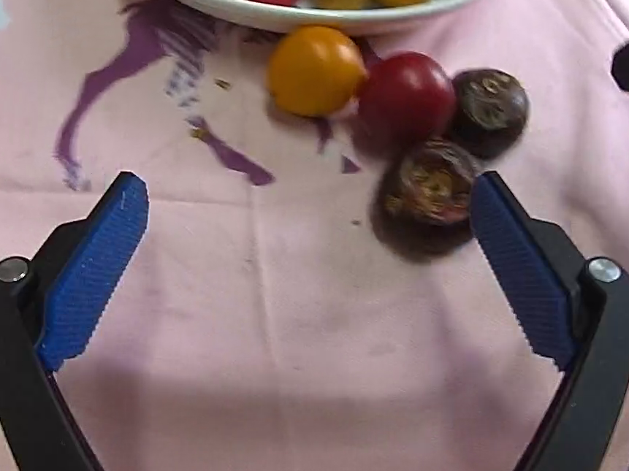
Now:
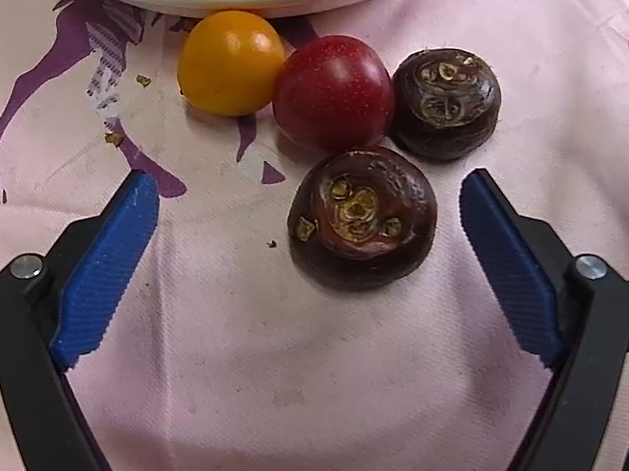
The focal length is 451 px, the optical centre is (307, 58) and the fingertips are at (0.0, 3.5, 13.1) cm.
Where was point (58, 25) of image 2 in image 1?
[128, 29]
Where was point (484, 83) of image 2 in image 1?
[518, 95]
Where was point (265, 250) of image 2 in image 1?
[350, 226]
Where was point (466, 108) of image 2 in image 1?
[508, 114]
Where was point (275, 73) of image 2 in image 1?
[357, 80]
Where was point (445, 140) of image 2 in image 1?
[489, 140]
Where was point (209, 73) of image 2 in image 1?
[302, 78]
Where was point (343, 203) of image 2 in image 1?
[423, 182]
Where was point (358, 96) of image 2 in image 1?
[430, 100]
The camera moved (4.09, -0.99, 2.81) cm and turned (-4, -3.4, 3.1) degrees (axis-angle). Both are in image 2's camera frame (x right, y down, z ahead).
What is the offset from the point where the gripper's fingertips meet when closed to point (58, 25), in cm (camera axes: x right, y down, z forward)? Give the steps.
Same point in image 1: (128, 29)
Lens distortion: too large to triangulate
Estimated depth ≈ 20.0 cm
Right of the camera ≈ -12.4 cm
Down from the camera ≈ -1.6 cm
From the fingertips = (right, down, depth) - fingertips = (-12.4, -1.6, 20.0) - (0.0, 3.5, 13.1) = (-12.4, -5.1, 6.9) cm
Is that point where the fingertips would close? no
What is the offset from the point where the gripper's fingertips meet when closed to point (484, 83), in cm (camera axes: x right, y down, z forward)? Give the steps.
Same point in image 1: (518, 95)
Lens distortion: too large to triangulate
Estimated depth ≈ 14.3 cm
Right of the camera ≈ 5.9 cm
Down from the camera ≈ 0.8 cm
From the fingertips = (right, down, depth) - fingertips = (5.9, 0.8, 14.3) - (0.0, 3.5, 13.1) = (5.9, -2.7, 1.2) cm
Is that point where the fingertips would close? no
